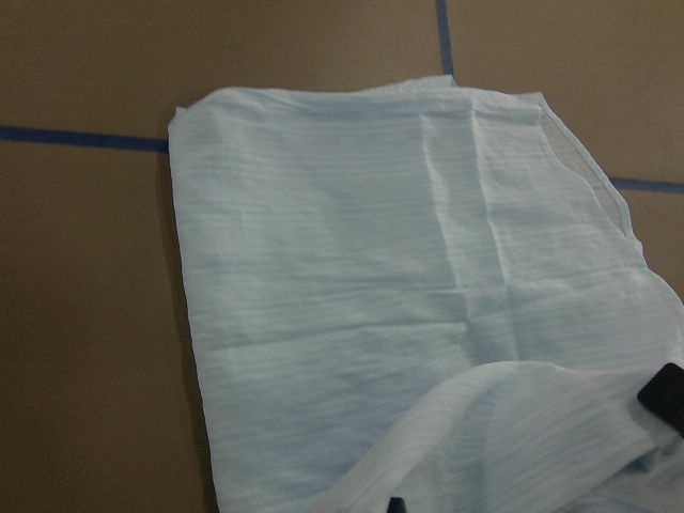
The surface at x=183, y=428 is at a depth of 303 mm.
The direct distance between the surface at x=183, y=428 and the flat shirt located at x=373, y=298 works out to 148 mm.
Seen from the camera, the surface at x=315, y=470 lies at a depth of 312 mm.
